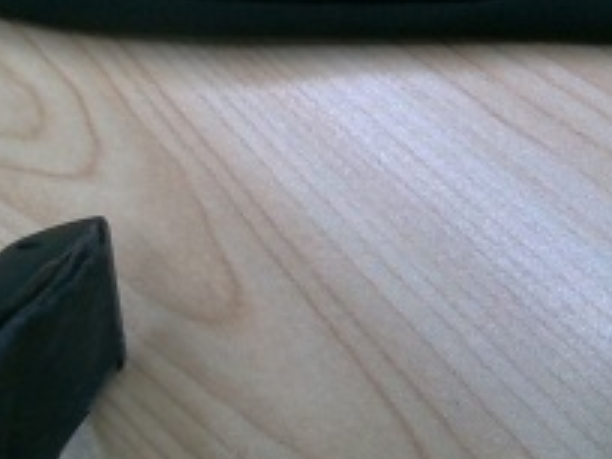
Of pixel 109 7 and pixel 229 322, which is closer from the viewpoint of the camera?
pixel 229 322

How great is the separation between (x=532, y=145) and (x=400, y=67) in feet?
0.09

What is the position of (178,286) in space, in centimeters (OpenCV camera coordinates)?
(-1.9, 0.9, 10.4)

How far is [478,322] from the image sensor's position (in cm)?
9.8

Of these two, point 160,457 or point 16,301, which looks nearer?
point 16,301

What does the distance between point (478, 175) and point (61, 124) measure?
0.07 metres

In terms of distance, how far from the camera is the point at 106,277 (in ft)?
0.28

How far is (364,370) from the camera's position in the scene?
9.6 cm

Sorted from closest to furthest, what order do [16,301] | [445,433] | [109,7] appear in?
[16,301] → [445,433] → [109,7]

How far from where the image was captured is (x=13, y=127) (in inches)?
4.66

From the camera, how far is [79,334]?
77mm

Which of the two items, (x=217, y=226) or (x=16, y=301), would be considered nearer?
(x=16, y=301)

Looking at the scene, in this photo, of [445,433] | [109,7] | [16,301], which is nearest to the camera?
[16,301]

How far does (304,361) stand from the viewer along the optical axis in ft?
0.32

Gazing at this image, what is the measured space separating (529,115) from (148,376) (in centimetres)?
7.6

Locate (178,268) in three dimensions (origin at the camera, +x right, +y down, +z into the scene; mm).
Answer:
(-20, 6, 105)

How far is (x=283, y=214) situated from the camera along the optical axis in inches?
4.24

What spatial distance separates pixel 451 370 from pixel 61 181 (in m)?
0.07

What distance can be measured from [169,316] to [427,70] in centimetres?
6.2

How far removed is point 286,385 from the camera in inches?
3.80

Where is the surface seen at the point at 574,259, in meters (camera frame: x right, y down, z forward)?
(0.043, 0.005, 0.100)

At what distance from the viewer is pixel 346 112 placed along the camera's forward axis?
11.5 cm

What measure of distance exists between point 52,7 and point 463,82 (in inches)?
3.04
